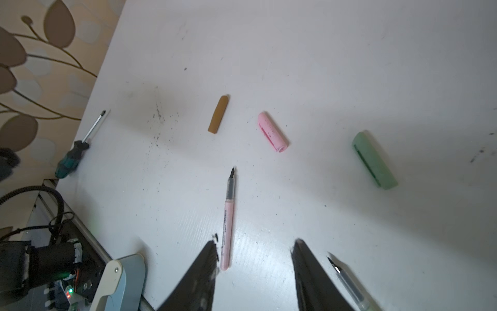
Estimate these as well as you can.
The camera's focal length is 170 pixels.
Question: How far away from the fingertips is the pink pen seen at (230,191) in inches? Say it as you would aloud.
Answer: six inches

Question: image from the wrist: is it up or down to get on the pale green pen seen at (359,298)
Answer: down

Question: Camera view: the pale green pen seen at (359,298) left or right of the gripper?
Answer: right

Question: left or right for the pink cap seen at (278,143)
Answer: right

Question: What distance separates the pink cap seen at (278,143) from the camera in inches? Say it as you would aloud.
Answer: nine inches

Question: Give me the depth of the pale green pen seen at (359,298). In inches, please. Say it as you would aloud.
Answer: six inches

